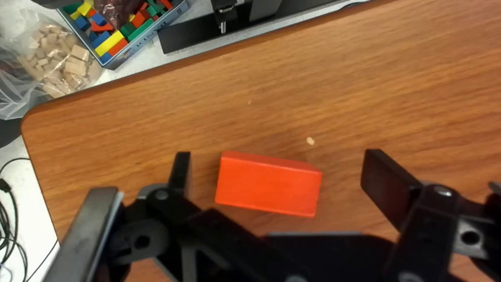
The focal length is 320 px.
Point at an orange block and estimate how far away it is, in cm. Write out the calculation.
Location: (268, 185)
Edge pixels: (218, 176), (319, 192)
Span in pixels = sqrt((319 - 218)^2 + (192 - 176)^2) = 102 px
Actual span: about 6.1 cm
Depth = focal length * actual span / span in pixels = 320 * 6.1 / 102 = 19.1 cm
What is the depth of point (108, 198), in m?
0.106
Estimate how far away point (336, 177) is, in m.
0.222
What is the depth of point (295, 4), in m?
0.894
